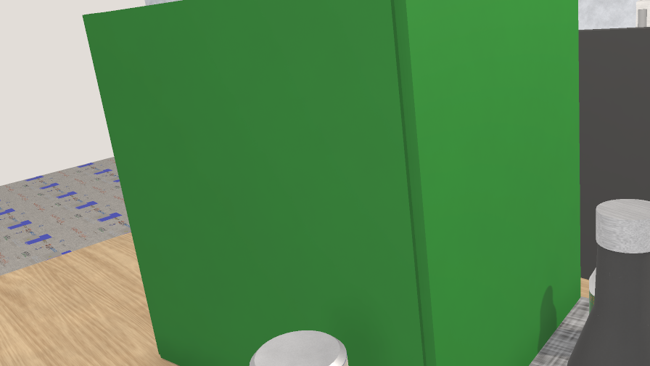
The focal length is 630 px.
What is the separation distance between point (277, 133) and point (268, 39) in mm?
68

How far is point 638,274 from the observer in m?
0.30

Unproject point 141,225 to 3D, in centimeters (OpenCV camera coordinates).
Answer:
(-18.0, 4.2, 61.9)

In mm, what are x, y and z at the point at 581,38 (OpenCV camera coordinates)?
(397, -223, 974)

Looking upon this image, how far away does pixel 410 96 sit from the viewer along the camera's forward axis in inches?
15.18

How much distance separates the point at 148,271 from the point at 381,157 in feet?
1.09

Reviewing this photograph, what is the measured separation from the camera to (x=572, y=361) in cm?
33.9

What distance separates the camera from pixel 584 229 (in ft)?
3.48

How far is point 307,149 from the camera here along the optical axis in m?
0.45

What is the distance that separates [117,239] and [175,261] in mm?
511

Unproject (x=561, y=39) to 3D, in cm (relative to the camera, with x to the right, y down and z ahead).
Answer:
(21.5, -13.0, 57.2)

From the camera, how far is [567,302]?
65.3cm

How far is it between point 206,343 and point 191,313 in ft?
0.11

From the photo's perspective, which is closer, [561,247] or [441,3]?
[441,3]

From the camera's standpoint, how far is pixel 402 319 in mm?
440

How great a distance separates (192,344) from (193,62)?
0.29 m

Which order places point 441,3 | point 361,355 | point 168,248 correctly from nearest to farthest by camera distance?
point 441,3
point 361,355
point 168,248

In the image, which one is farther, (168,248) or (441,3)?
(168,248)

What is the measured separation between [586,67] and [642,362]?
0.77 meters

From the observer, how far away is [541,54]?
538mm

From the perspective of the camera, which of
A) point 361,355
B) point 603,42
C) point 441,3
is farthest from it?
point 603,42

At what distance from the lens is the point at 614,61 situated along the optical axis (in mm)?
943

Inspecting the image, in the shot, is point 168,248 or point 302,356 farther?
point 168,248
